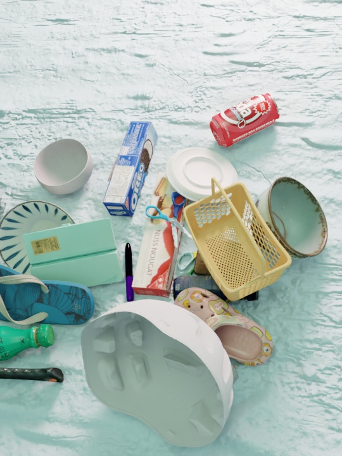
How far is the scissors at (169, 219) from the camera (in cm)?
117.3
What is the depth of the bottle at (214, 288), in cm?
110.1
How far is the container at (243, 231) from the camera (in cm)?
101.0
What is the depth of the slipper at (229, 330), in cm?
103.2
